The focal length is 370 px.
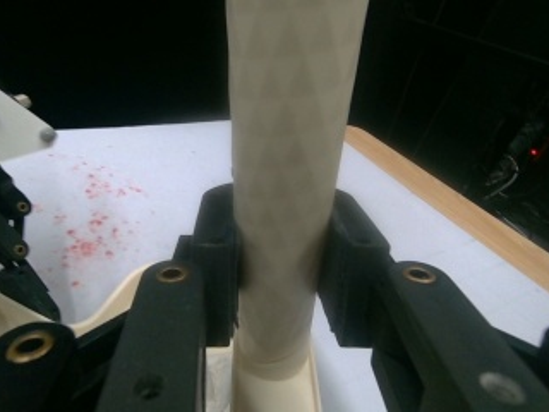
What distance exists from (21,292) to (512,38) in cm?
175.5

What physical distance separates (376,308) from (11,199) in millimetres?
183

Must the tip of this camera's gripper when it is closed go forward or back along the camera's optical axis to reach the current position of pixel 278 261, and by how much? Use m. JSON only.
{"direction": "back", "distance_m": 0.027}

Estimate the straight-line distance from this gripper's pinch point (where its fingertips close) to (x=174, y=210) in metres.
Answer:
0.212

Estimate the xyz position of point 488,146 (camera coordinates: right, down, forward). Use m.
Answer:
(0.798, -0.222, 1.461)

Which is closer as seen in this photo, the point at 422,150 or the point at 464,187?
the point at 422,150

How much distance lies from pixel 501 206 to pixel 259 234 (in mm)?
1983

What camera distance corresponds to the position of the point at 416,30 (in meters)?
1.232

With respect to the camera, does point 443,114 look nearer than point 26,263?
No

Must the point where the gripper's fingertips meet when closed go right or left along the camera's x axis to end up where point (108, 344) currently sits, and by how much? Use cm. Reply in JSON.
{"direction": "left", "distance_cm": 3.0}

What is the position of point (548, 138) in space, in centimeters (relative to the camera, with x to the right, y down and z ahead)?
(114.4, -28.5, 165.2)

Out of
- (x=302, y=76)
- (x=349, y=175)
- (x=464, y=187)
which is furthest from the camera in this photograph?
(x=464, y=187)

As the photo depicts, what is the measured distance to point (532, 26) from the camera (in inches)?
57.60

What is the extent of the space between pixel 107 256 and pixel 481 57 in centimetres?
124.2

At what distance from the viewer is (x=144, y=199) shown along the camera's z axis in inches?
12.19

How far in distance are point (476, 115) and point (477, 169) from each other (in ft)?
1.054

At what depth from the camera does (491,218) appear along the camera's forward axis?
442mm

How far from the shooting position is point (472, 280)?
317 millimetres

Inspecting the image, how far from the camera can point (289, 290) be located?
92mm

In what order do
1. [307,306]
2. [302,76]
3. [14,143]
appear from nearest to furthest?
[302,76]
[307,306]
[14,143]

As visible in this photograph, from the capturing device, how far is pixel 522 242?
413mm

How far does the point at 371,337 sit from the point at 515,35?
1.753 meters

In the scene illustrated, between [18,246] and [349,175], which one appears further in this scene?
[349,175]

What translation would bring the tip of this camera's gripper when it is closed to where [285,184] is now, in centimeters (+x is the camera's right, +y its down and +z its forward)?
(0.2, -1.1, -3.9)

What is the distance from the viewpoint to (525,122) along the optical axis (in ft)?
5.235

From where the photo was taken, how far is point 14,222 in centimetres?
18.2

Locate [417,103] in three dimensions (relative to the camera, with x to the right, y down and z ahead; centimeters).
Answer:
(48.9, -35.1, 132.1)
